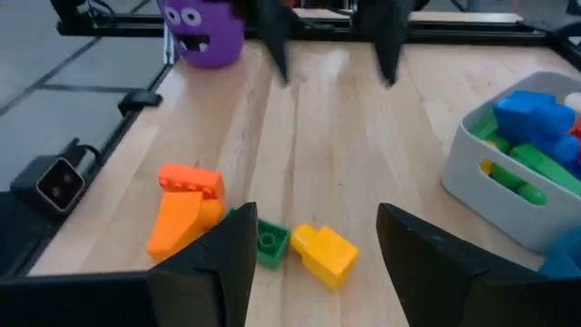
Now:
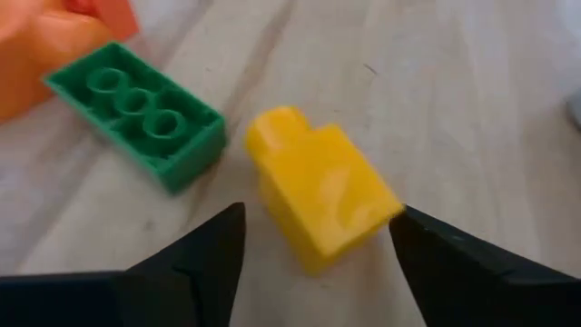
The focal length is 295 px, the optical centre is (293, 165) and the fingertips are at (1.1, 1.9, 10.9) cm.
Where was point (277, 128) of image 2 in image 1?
[303, 235]
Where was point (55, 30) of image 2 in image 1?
[208, 210]
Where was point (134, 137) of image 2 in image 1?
[259, 247]
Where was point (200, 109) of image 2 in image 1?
[279, 230]
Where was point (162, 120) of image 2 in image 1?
[265, 238]
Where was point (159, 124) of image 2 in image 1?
[264, 240]
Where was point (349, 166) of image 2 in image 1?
[335, 241]
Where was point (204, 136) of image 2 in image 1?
[284, 243]
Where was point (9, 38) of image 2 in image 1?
[195, 220]
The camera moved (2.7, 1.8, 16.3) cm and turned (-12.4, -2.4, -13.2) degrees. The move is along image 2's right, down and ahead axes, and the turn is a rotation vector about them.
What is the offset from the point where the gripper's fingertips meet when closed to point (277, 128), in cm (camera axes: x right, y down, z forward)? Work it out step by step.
Same point in image 1: (303, 235)
Lens distortion: too large to triangulate
Depth ≈ 9.7 cm
Right of the camera = (x − centre x) × depth / focal length = (277 − 293) × 9.7 / 295 = -0.5 cm
Down from the camera = (y − centre y) × depth / focal length = (128 − 165) × 9.7 / 295 = -1.2 cm
Offset = (right, down, depth) − fingertips = (-0.5, -1.2, 9.7) − (1.1, 1.9, 10.9) = (-1.6, -3.1, -1.2) cm
Between the fingers? no
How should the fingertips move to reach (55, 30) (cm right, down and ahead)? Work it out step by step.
Same point in image 1: (208, 210)
Lens distortion: small
Corrected for the turn = (208, 210) rotated by (12.4, 2.4, 13.2) degrees = (221, 127)
Parallax in x = 221 − 55 = 166 px
Pixels from centre = 221 − 293 = -72 px
Depth = (focal length × move right − pixels from centre × move ahead) / parallax = (295 × 2.7 − (-72) × 16.3) / 166 = (796.5 − (-1173.6)) / 166 = 1970.1 / 166 = 11.9 cm
Right of the camera = (x − centre x) × depth / focal length = (55 − 293) × 11.9 / 295 = -9.6 cm
Down from the camera = (y − centre y) × depth / focal length = (30 − 165) × 11.9 / 295 = -5.4 cm
Offset = (right, down, depth) − fingertips = (-9.6, -5.4, 11.9) − (1.1, 1.9, 10.9) = (-10.7, -7.3, 1.0) cm
Between the fingers? no
